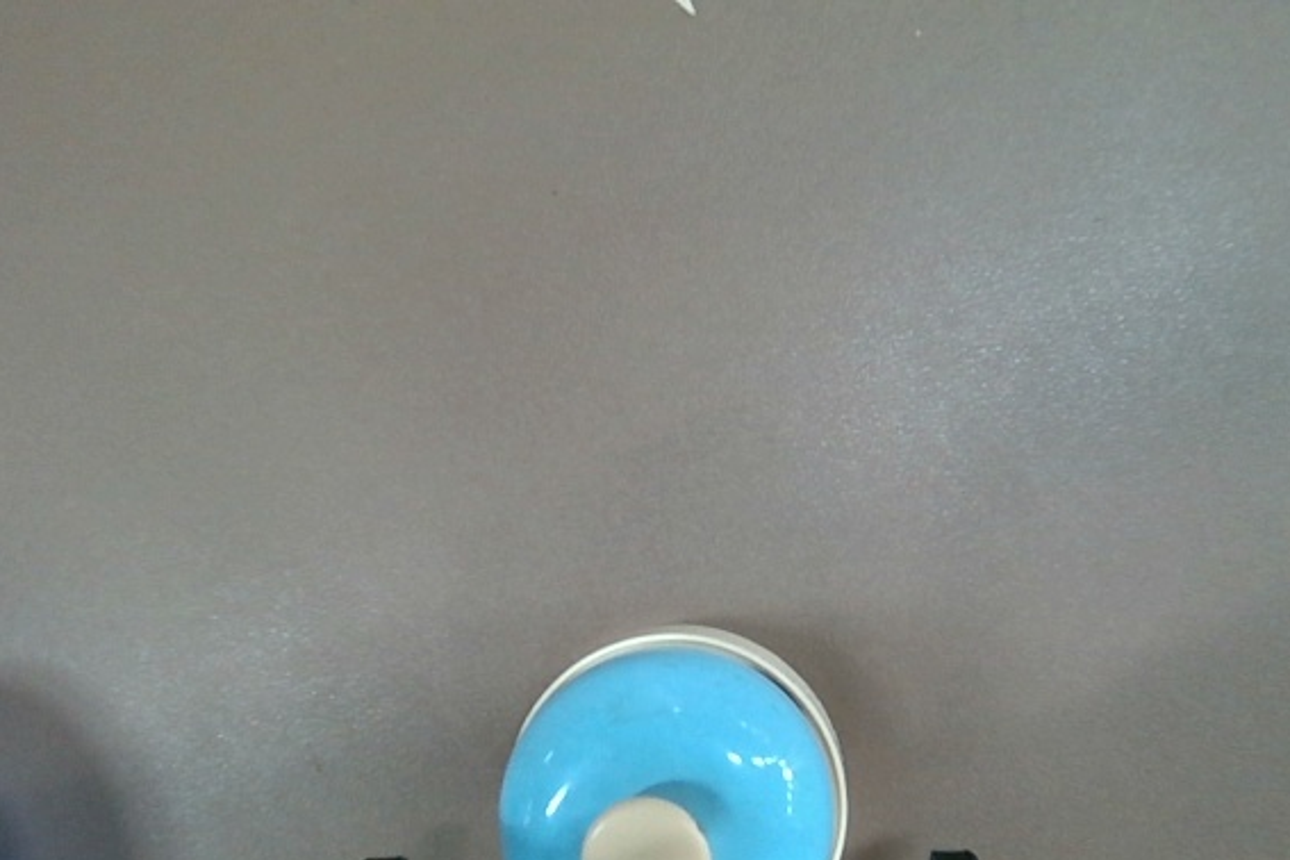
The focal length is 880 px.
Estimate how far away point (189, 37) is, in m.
0.180
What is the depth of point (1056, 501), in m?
0.167
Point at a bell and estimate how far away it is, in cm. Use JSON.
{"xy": [674, 840], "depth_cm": 13.6}
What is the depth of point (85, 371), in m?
0.182
